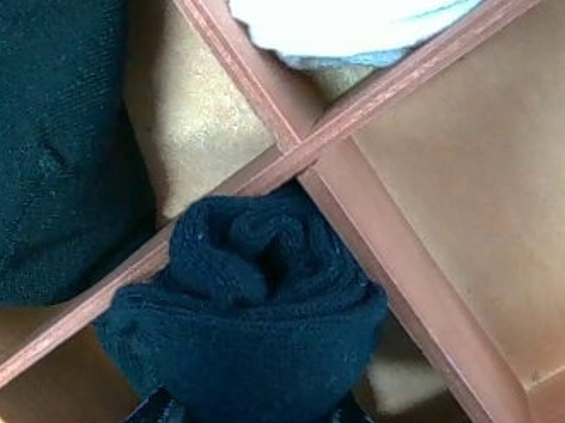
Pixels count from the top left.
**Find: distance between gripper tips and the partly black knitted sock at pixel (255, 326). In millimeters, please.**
Roughly 42 mm.

